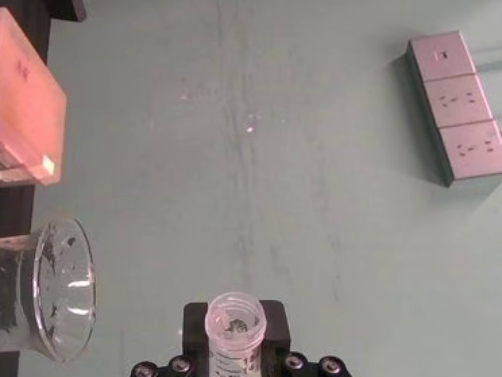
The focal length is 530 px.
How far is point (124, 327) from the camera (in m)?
0.753
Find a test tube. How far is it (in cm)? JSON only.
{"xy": [234, 316], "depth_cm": 14.9}
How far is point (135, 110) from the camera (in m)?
0.905
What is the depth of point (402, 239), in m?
0.754
